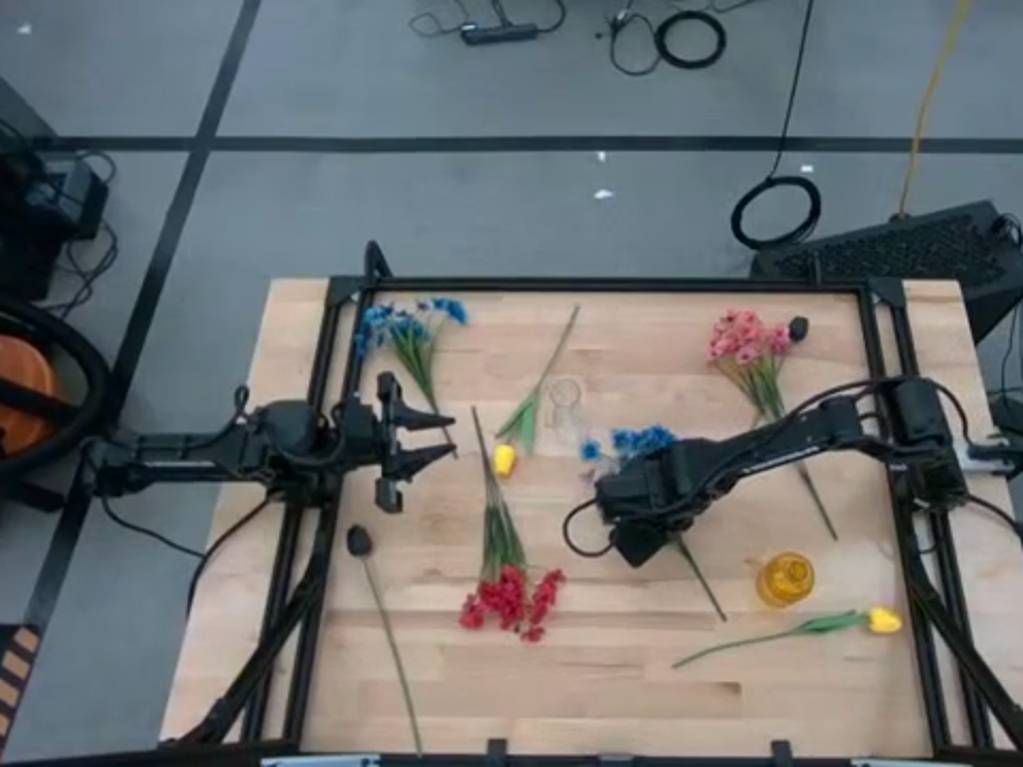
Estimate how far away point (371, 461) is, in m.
0.864
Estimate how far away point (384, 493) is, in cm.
82.5
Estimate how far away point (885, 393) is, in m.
0.713
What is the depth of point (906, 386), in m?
0.702
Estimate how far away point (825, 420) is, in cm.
69.1
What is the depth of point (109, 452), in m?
0.858
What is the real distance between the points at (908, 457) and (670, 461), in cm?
25.4
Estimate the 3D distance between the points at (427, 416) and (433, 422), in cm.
1.3
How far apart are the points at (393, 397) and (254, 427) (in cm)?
17.5
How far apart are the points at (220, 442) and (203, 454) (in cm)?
2.6
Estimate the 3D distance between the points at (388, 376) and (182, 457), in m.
0.275
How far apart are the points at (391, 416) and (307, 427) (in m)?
0.113
